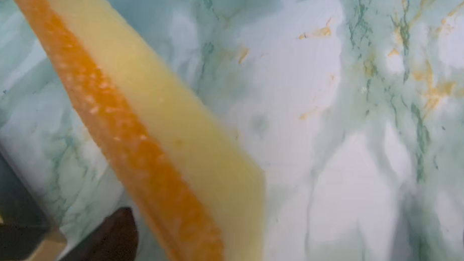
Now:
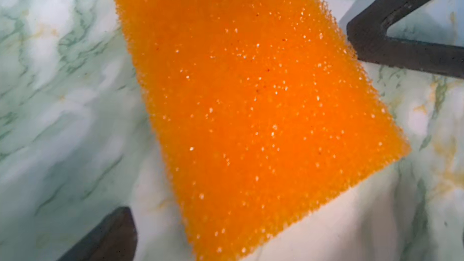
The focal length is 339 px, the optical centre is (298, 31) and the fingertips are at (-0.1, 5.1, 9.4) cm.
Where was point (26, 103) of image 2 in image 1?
[95, 193]
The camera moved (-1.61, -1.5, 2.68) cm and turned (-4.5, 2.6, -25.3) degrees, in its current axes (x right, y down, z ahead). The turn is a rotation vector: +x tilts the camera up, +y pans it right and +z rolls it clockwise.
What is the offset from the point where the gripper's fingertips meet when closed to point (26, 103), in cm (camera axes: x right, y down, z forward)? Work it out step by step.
In image 1: (95, 193)
Lens distortion: small, but non-square pixels can throw off triangulation
Depth ≈ 12.0 cm
Right of the camera ≈ -9.7 cm
Down from the camera ≈ 2.4 cm
Offset = (right, down, depth) - fingertips = (-9.7, 2.4, 12.0) - (-0.1, 5.1, 9.4) = (-9.6, -2.7, 2.6) cm
Between the fingers? no
